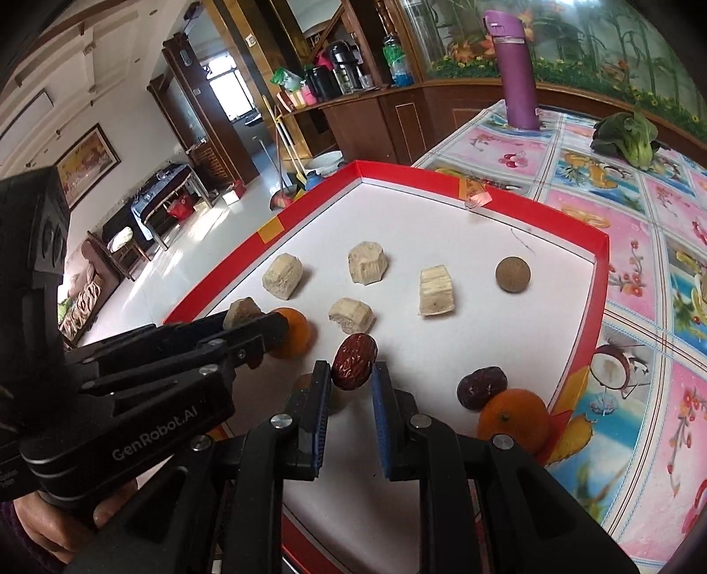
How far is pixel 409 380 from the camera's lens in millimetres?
137

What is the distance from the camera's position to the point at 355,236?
228mm

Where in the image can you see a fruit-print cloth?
(663,212)

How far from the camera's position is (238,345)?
0.370 ft

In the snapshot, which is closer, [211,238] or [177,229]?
[211,238]

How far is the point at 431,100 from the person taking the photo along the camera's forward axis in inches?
41.40

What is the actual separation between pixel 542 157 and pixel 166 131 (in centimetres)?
504.4

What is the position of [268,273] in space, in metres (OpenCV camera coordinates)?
(-0.060, -0.019, 0.192)

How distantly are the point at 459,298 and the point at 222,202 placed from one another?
3523 mm

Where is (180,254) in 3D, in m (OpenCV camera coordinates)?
(-1.831, -0.479, 2.485)

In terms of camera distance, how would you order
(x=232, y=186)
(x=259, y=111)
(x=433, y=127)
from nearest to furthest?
(x=433, y=127)
(x=259, y=111)
(x=232, y=186)

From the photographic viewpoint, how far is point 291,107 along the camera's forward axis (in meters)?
1.482

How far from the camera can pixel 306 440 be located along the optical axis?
72 mm

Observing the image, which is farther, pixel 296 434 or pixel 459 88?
pixel 459 88

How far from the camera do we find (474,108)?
0.940m

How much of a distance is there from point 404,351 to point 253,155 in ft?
13.360

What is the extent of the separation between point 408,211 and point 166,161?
4.856 m

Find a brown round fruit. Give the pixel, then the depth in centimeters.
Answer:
(511, 275), 14.2 centimeters

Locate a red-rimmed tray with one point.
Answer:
(603, 283)

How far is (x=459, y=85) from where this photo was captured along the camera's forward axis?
888mm
